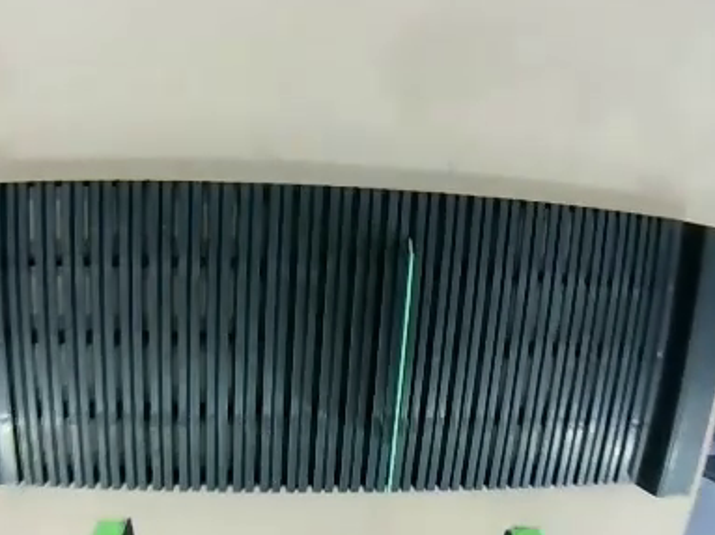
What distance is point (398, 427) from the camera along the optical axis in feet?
1.268

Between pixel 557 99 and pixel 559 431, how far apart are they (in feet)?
0.678

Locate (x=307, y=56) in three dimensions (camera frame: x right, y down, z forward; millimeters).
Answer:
(-27, -120, 366)

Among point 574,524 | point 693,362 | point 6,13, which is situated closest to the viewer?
point 6,13

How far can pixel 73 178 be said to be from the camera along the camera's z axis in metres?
0.354

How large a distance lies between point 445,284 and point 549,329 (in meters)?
0.073

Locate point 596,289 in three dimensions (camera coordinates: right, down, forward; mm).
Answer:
(146, 11, 392)

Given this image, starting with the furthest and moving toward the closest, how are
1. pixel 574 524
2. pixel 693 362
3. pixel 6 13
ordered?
pixel 574 524 > pixel 693 362 > pixel 6 13

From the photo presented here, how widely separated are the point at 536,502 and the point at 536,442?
6.1cm

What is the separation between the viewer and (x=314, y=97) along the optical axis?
1.215 feet

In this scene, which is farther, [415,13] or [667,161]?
[667,161]

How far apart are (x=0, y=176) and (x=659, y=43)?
41.8 centimetres

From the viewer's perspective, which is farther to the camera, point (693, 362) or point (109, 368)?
point (693, 362)

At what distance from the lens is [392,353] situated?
0.379 meters

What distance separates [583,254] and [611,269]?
0.92 inches

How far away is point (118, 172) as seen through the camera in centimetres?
35.8

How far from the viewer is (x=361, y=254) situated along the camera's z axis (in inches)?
14.41

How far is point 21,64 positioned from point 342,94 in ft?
0.607

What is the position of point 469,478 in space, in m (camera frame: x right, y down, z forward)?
(0.071, 0.130, 0.399)

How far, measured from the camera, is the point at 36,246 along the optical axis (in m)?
0.333

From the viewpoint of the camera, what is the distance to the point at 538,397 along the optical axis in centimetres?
39.7

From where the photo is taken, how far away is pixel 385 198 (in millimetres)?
366

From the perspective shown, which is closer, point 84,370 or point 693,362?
point 84,370
